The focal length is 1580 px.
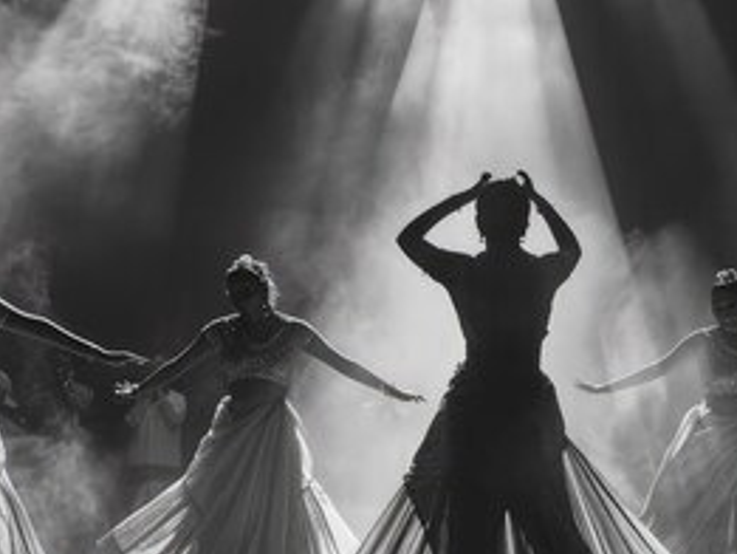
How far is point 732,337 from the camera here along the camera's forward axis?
7.45 m

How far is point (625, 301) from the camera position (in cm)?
1257

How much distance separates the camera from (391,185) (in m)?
12.9

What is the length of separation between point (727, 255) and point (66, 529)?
5356mm

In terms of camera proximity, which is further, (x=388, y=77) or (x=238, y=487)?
(x=388, y=77)

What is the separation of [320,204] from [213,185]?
0.85 m

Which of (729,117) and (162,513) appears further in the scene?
(729,117)

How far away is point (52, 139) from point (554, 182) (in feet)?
13.1

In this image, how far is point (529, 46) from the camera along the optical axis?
1310cm

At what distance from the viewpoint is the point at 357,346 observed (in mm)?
12803

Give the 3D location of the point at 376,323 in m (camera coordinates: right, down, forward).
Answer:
(0.07, 0.38, 12.78)

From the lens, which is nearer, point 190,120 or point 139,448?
point 139,448

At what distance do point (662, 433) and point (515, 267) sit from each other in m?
6.79

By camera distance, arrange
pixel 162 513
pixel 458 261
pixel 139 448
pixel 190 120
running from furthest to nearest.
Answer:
pixel 190 120
pixel 139 448
pixel 162 513
pixel 458 261

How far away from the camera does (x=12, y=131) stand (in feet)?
41.6

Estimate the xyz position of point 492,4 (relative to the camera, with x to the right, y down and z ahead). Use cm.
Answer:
(104, -227, 1320)

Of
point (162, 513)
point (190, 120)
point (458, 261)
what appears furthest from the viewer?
point (190, 120)

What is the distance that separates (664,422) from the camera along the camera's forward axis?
38.7 feet

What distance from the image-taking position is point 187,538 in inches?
275

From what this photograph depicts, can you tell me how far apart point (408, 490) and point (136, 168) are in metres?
7.92

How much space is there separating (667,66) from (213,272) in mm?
3987

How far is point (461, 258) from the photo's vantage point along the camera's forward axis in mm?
5308

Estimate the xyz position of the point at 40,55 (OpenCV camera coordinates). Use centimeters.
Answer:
(-254, -173, 1275)
